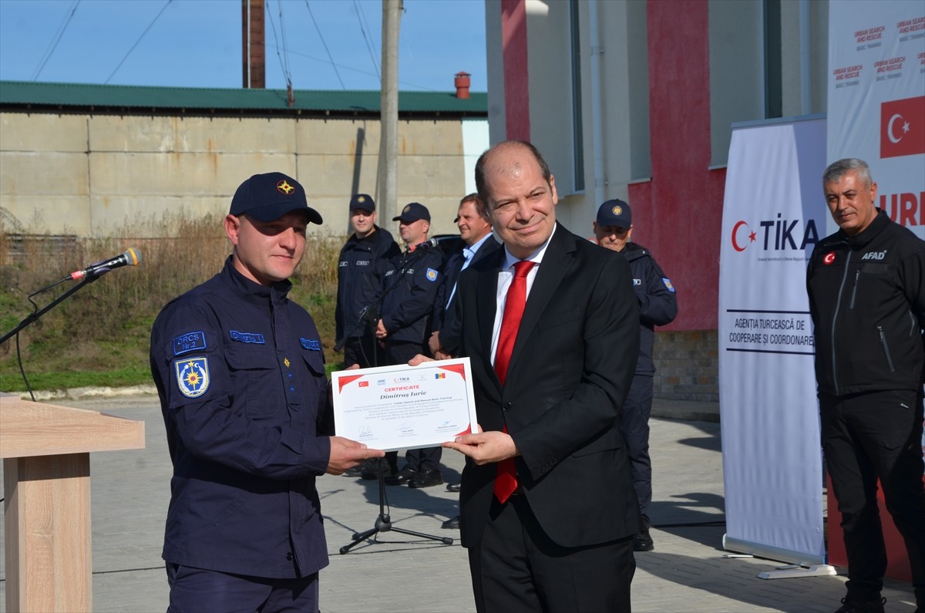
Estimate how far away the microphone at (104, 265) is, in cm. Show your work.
Opposite edges: (72, 280), (139, 251)
Actual size across the line of sight ~ 32.0 cm
Size in the image = sqrt((139 - 72)**2 + (280 - 251)**2) = 73 px
Focal length ~ 1140 px
Depth = focal length * actual size / size in the image = 1140 * 32.0 / 73 = 499.7 cm
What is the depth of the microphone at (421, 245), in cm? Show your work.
Opposite edges: (408, 247), (438, 241)
Actual size across the line of sight ~ 25.9 cm
Size in the image = sqrt((438 - 408)**2 + (247 - 241)**2) = 31 px
Depth = focal length * actual size / size in the image = 1140 * 25.9 / 31 = 952.5 cm
